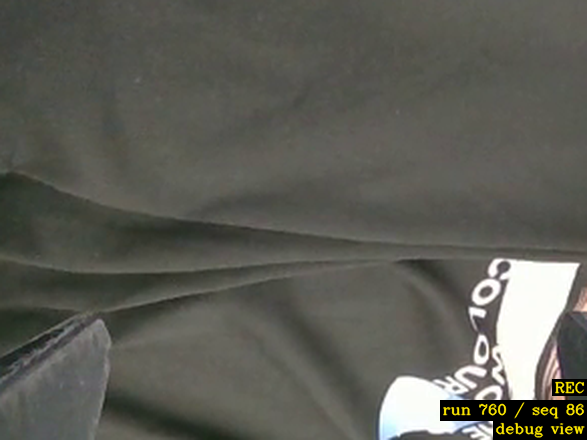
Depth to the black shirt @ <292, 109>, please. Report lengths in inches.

around 7.9 in

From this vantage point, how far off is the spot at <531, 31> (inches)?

around 8.7 in

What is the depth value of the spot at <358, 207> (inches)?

around 9.0 in

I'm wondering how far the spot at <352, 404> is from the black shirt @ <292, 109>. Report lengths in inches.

around 5.5 in

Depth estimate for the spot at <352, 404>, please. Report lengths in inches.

around 11.7 in

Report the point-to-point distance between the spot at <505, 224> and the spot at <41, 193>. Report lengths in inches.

around 5.9 in

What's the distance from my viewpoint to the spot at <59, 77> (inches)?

around 6.8 in

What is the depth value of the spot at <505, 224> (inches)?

around 10.4 in

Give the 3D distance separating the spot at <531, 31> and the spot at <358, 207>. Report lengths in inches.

around 2.8 in

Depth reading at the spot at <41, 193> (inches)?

around 7.5 in

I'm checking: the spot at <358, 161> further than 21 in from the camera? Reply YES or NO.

NO

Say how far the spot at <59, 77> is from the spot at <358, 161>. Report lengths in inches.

around 3.3 in

